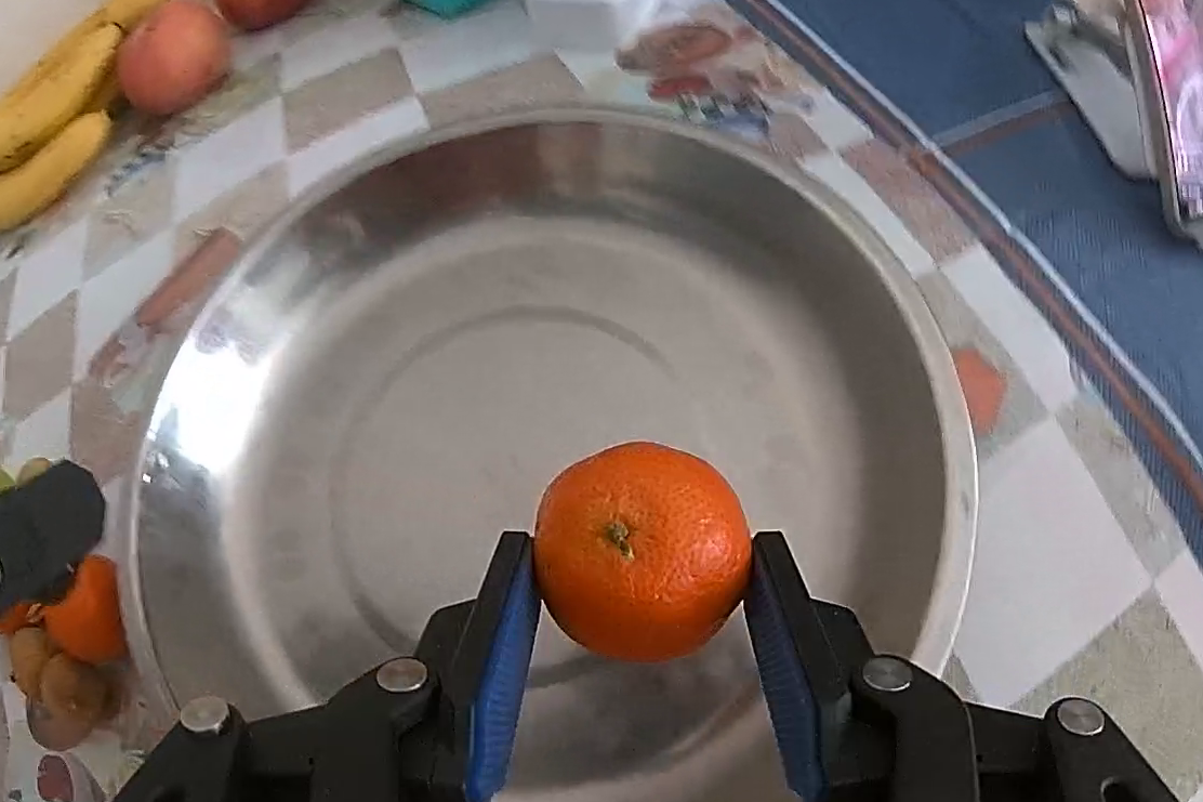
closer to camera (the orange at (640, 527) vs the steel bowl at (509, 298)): The orange
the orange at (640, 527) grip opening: 0.037 meters
